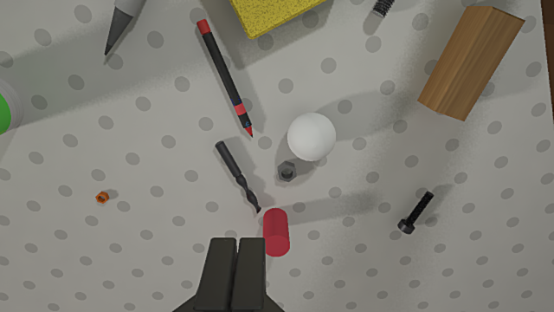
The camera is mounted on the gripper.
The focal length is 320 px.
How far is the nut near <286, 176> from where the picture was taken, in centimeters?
roughly 29.8 centimeters
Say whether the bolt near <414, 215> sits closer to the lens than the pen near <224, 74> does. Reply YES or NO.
NO
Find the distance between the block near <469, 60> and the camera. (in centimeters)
roughly 23.0 centimeters
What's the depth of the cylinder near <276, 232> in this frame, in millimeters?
roughly 282 millimeters
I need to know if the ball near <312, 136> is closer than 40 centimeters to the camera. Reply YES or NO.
YES
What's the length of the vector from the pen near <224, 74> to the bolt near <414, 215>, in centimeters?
roughly 22.1 centimeters
